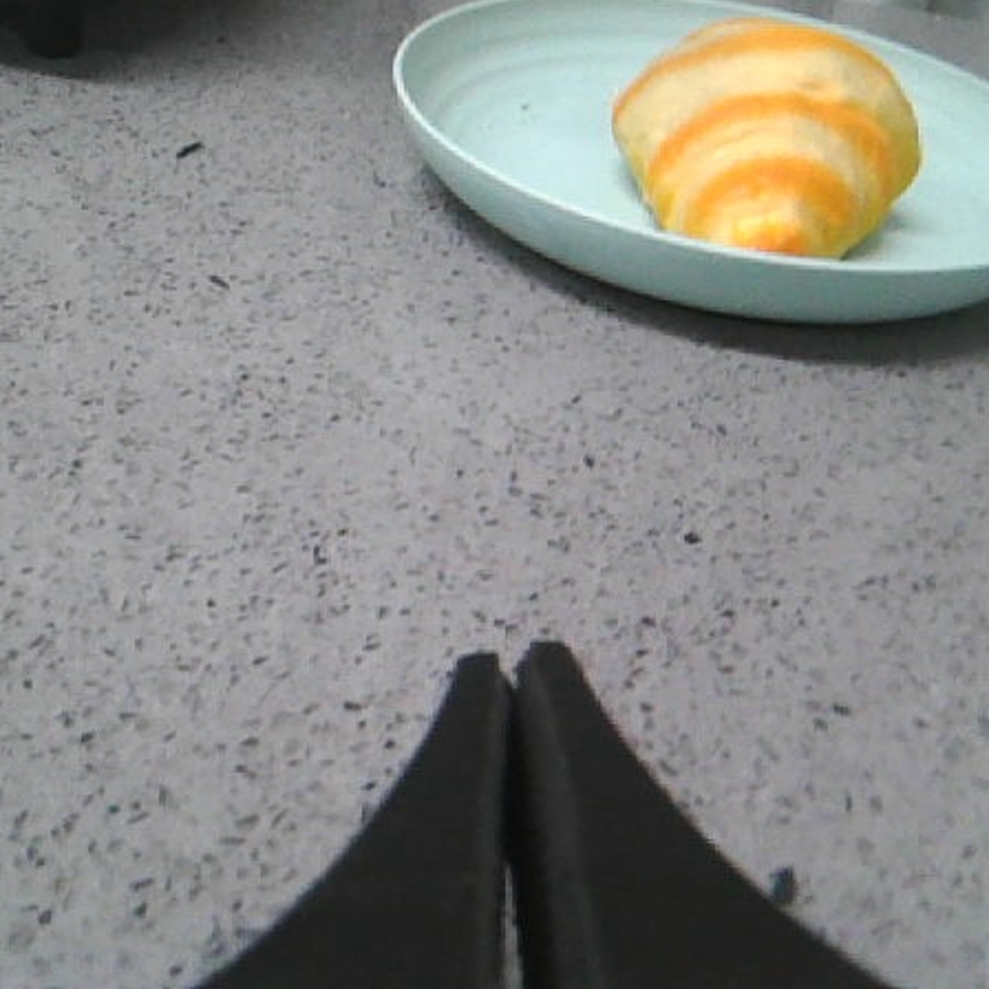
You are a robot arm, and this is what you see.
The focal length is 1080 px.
Query: Relative to the hand, does the golden-orange striped bread fall on the left or right? Tell me briefly.
Result: Right!
Query: Which direction, up or down in its own view, must the hand go to point right at the golden-orange striped bread? Answer in a sentence.
Result: It has to go up to point at the golden-orange striped bread.
Query: Would you say the pale green plate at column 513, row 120 is less than 20 centimetres from the gripper's fingertips? Return a boolean.
Result: False
